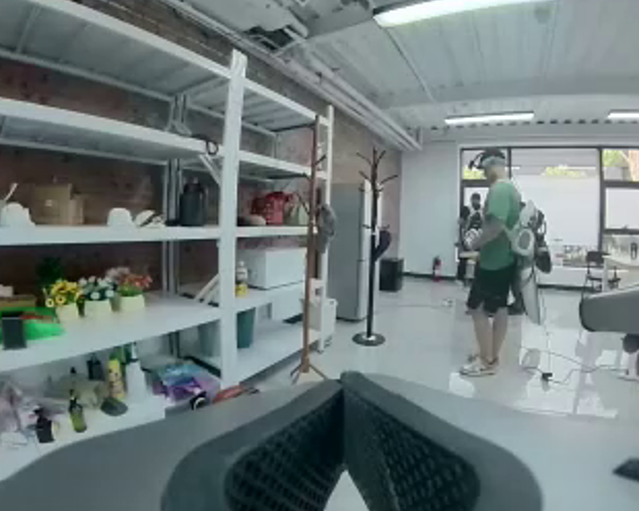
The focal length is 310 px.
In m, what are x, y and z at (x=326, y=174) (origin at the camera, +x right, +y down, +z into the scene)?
(0.052, -0.621, 2.310)

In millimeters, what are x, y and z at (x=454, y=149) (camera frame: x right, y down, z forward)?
(2444, -1917, 5129)

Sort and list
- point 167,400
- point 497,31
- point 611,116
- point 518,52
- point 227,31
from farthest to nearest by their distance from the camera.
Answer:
1. point 611,116
2. point 518,52
3. point 497,31
4. point 227,31
5. point 167,400

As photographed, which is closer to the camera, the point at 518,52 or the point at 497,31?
the point at 497,31

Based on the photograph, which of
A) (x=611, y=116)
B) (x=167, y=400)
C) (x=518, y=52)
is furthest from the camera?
(x=611, y=116)

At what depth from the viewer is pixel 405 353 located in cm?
251.1

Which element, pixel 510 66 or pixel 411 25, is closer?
pixel 411 25

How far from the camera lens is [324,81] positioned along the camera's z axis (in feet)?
9.282

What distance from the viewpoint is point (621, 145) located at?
3774 millimetres

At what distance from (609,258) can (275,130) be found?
3.989 m

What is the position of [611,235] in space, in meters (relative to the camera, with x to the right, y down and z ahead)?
(5.109, -0.268, 4.180)

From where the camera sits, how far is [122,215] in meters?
1.228

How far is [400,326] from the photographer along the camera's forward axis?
3139 mm

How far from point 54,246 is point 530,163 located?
6.353 m

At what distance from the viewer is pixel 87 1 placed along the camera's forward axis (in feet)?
4.003

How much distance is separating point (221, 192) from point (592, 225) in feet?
19.551

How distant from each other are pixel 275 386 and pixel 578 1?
3692 millimetres

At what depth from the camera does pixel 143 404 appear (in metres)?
1.340

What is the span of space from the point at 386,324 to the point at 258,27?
3.048 meters

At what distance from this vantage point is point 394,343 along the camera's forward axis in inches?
107.49

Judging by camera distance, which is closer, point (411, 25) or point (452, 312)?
point (411, 25)

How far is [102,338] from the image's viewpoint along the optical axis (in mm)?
1095

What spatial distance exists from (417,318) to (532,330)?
1.288 m
